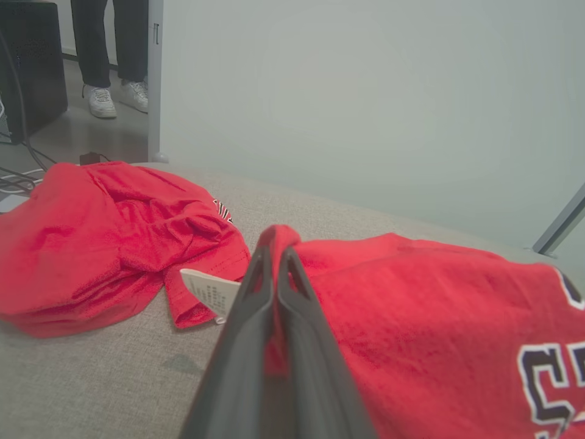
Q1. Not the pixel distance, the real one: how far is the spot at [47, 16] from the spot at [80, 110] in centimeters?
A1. 47.6cm

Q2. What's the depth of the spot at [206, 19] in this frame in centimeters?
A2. 53.8cm

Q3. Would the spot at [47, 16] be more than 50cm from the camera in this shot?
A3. Yes

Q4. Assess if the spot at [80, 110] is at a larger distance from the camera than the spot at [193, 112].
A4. Yes

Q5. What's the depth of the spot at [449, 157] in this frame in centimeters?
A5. 66.3cm

